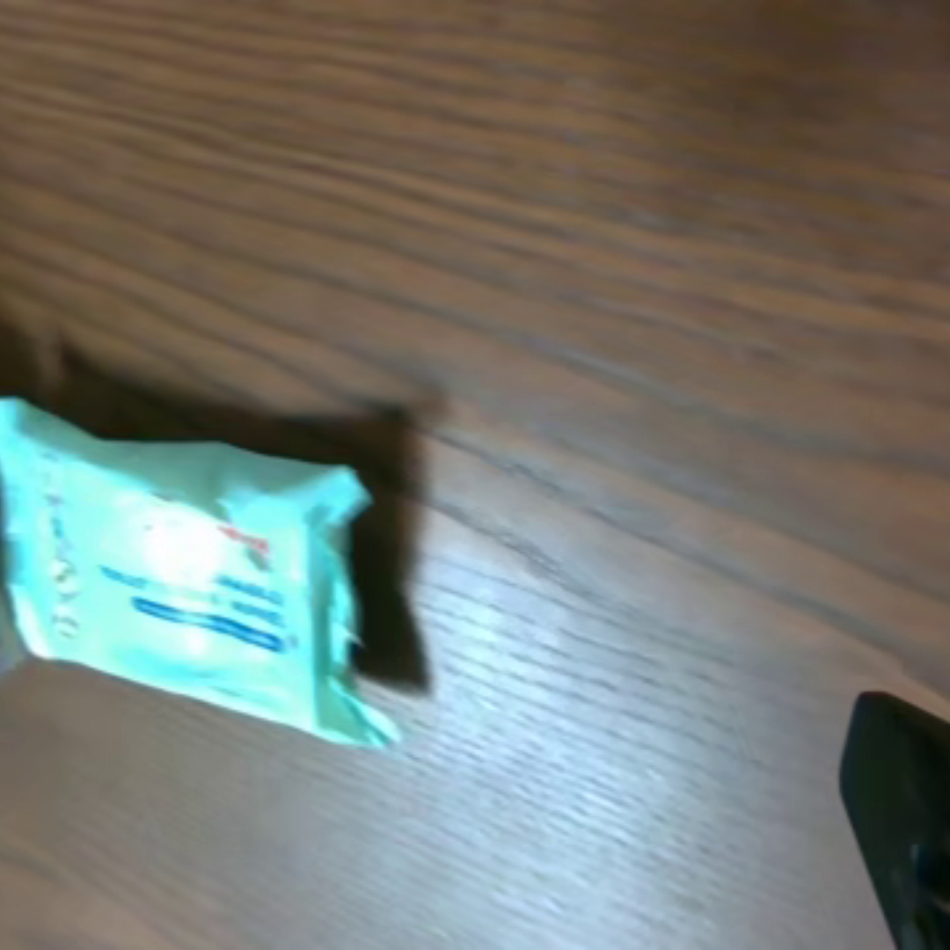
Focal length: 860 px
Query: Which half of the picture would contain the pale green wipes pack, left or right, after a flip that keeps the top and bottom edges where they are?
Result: right
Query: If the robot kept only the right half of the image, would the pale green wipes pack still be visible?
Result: no
